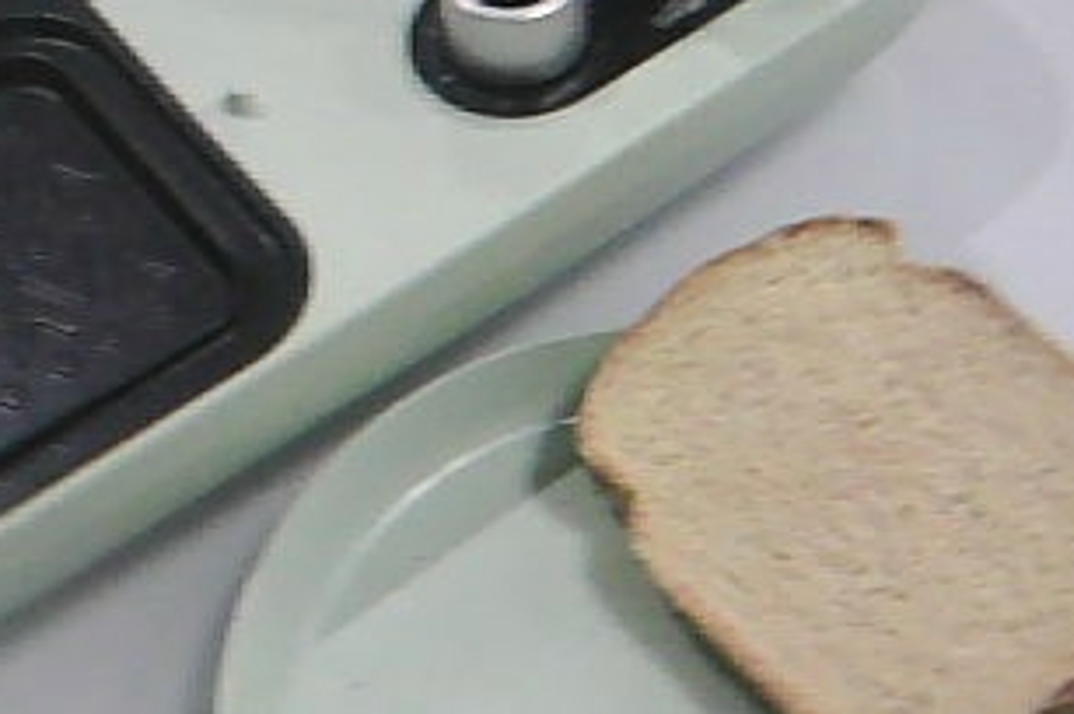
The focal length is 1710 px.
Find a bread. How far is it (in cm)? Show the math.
Pixel: (886, 498)
Edge pixels: (709, 640), (1059, 344)
Span in the image = √((1059 − 709)² + (640 − 344)²) = 458 px
Physical span ≈ 10.7 cm
Depth = focal length × physical span ÷ span in the image = 1710 × 10.7 ÷ 458 = 39.9 cm
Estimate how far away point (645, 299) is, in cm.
44.9
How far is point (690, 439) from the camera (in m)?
0.393
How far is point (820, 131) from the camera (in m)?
0.476
